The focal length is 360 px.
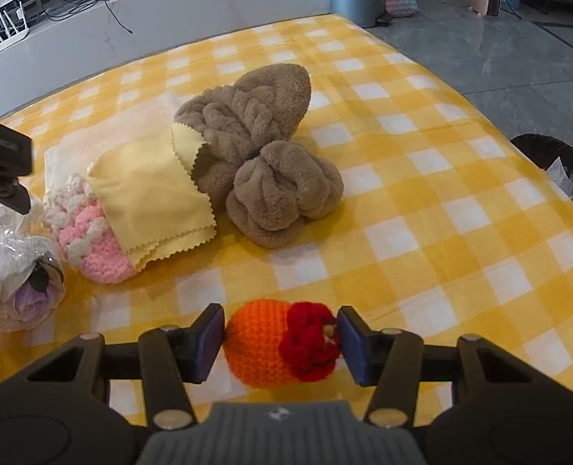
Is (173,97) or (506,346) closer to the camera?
(506,346)

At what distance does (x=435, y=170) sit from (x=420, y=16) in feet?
5.41

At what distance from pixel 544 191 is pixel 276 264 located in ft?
0.71

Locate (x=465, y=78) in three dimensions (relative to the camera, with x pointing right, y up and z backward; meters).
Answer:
(0.628, 0.536, -1.098)

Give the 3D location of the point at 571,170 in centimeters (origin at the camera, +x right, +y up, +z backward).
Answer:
(52.8, 11.3, -52.2)

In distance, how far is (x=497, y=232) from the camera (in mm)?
219

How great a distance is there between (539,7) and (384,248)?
8.844ft

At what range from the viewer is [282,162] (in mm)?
204

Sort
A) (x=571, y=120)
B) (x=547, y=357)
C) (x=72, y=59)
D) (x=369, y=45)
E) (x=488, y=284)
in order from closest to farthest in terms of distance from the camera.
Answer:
(x=547, y=357)
(x=488, y=284)
(x=369, y=45)
(x=571, y=120)
(x=72, y=59)

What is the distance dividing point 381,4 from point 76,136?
1491 millimetres

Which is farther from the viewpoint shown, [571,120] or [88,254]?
[571,120]

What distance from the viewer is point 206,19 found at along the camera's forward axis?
4.459ft

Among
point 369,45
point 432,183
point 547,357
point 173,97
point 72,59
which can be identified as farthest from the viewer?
point 72,59

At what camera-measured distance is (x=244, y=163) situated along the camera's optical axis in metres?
0.21

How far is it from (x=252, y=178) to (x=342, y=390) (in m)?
0.12

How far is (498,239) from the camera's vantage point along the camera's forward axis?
21.6 cm

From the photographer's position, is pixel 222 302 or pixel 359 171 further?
pixel 359 171

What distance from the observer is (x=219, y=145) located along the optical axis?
0.21 m

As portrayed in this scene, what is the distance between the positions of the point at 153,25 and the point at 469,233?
5.056ft

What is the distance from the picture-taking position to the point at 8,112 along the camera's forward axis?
4.258 feet

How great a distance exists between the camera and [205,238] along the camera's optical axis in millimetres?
219

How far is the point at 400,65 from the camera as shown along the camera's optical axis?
0.36m

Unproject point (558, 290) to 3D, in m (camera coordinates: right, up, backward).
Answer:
(0.175, -0.038, -0.187)
